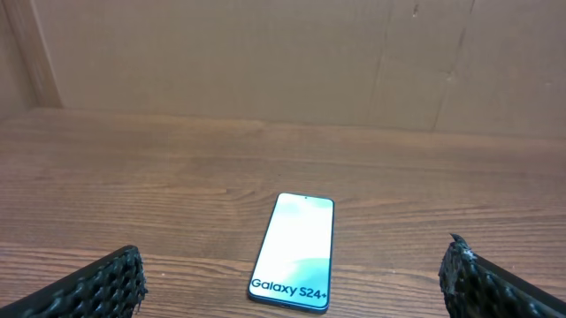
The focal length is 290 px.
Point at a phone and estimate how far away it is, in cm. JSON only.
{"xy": [289, 281], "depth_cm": 27.1}
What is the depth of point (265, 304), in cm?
25.9
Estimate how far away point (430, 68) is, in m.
0.56
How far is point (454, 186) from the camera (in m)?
0.43
